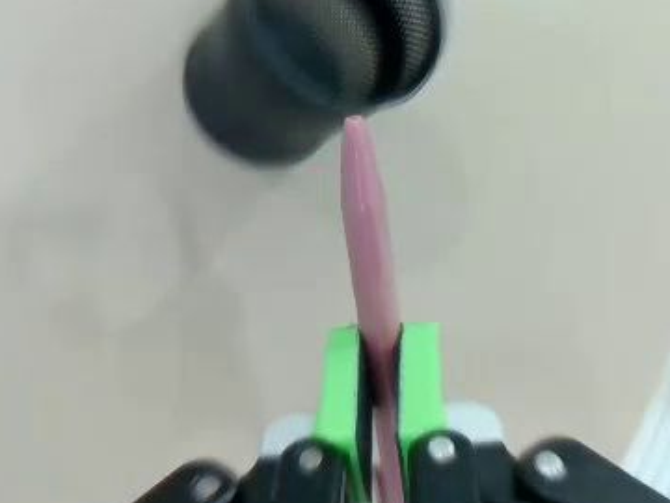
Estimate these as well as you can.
Operator: What's the camera's distance to the point at <86, 261>?
Robot: ~0.284 m
Operator: The point at <615, 312> is how far from the camera?
Robot: ~0.410 m
Operator: How far is the point at <272, 302> from where the picture was taken?
Robot: ~0.318 m
